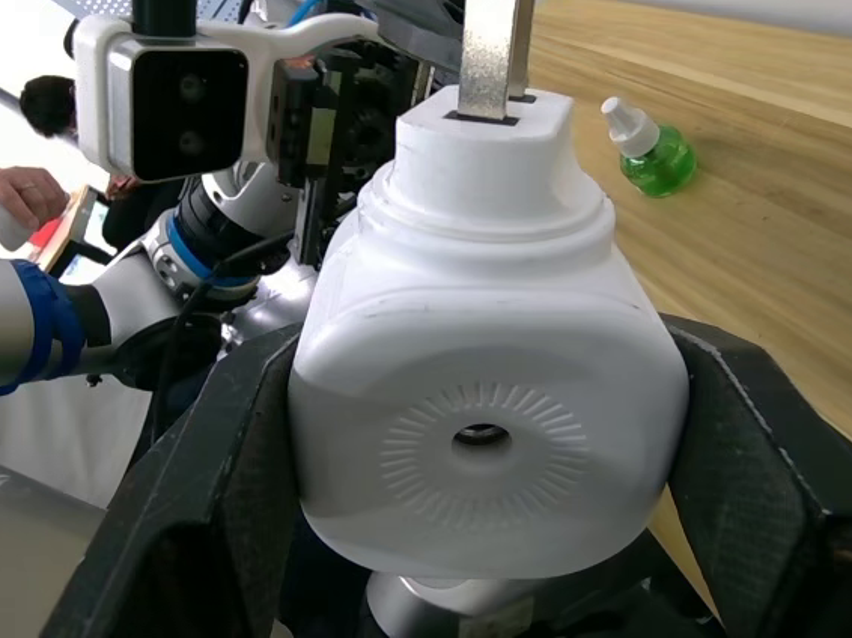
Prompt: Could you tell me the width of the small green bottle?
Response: 0.038 m

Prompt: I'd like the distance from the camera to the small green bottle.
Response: 0.388 m

